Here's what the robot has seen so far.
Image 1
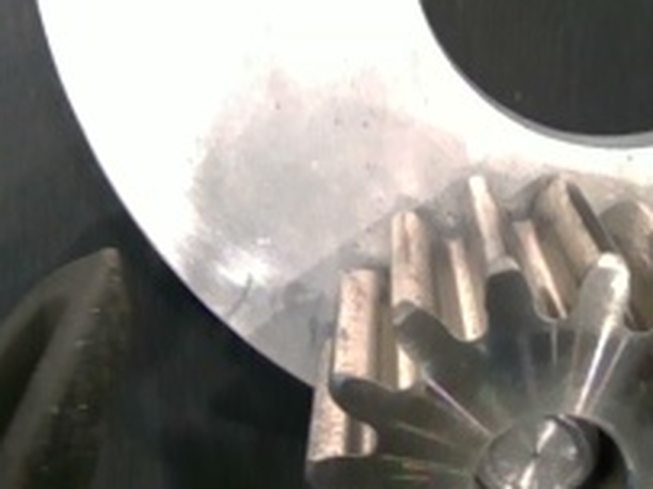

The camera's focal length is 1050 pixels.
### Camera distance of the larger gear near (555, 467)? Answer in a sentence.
It's 11.1 centimeters away.

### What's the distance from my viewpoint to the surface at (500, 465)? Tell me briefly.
About 11.0 centimeters from the camera.

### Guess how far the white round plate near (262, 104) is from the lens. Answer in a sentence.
The camera is 12.6 centimeters from the white round plate near (262, 104).

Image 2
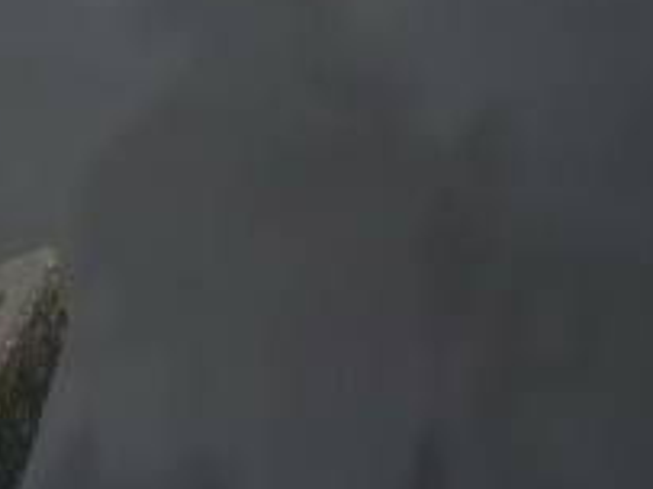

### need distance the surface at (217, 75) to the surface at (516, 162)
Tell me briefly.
Approximately 9.6 centimeters.

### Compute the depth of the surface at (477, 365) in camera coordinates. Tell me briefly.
About 31.8 centimeters from the camera.

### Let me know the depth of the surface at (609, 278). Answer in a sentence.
The camera is 33.1 centimeters from the surface at (609, 278).

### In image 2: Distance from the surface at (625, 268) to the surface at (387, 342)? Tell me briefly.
Around 8.3 centimeters.

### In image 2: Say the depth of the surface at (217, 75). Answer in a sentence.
I'd estimate 31.7 centimeters.

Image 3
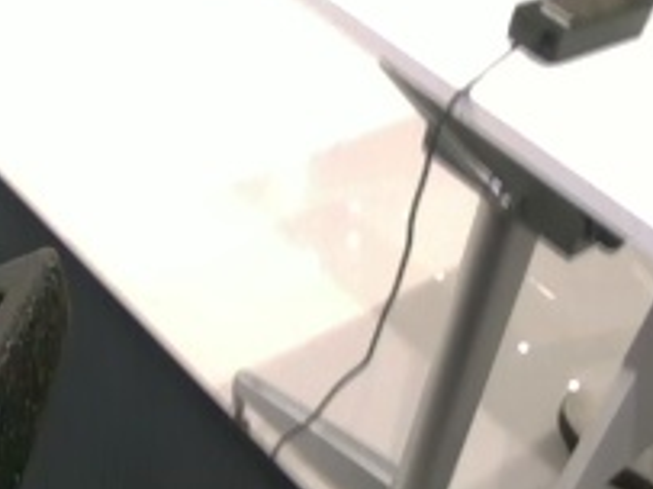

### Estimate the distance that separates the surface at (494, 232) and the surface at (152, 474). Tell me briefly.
About 39.0 centimeters apart.

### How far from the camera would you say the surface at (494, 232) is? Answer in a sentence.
The camera is 76.6 centimeters from the surface at (494, 232).

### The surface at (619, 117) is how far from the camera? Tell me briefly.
70.2 centimeters or so.

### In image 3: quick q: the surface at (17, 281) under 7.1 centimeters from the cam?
Nope

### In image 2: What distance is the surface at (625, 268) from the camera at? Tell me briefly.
33.3 centimeters from the camera.

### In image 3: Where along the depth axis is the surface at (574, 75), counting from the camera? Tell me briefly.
73.6 centimeters or so.

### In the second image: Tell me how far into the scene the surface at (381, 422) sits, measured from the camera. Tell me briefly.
Depth: 30.9 centimeters.

